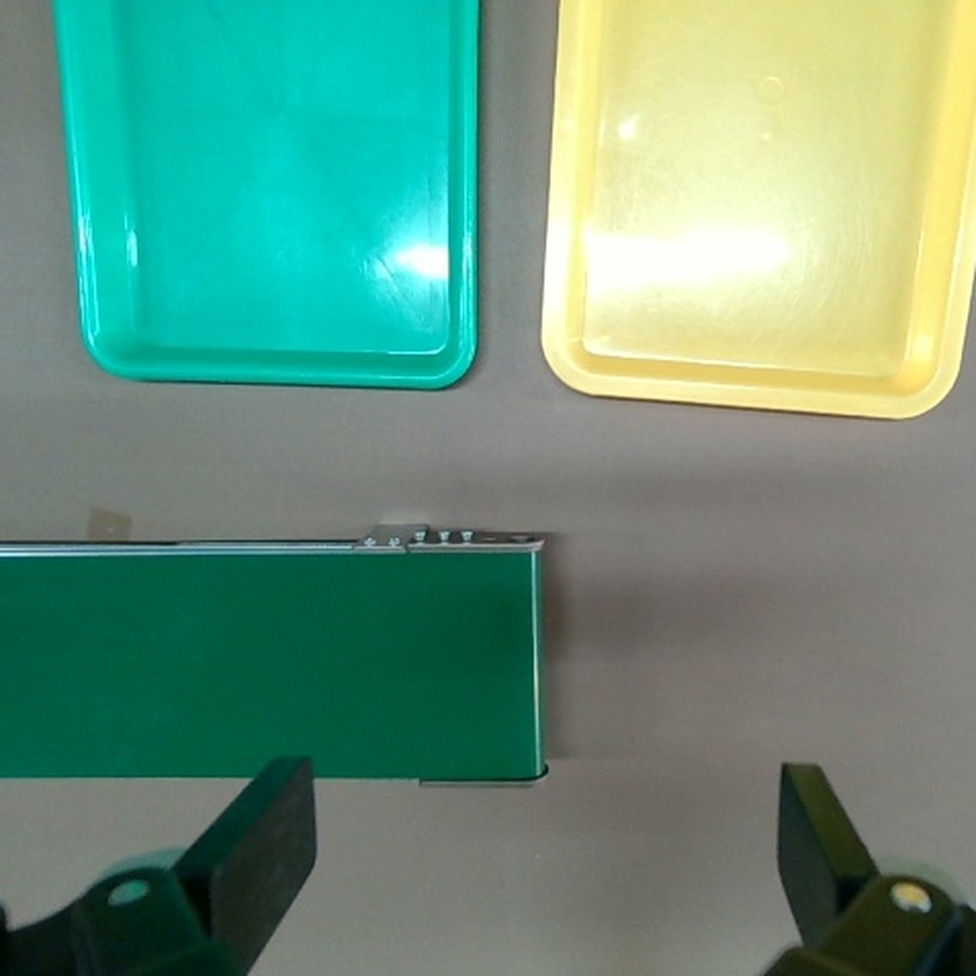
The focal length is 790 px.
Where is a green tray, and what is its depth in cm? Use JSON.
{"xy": [277, 195], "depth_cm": 51.0}
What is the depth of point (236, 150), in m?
0.505
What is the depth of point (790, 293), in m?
0.519
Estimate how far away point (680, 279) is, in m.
0.518
